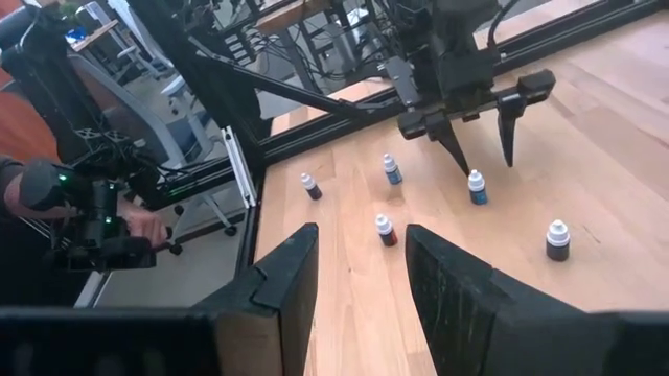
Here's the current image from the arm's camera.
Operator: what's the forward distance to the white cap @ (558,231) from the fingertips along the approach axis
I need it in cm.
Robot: 17.8 cm.
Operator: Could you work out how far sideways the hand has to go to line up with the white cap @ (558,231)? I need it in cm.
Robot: Right by 19.4 cm.
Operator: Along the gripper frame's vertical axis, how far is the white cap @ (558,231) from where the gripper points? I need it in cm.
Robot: Down by 9.0 cm.
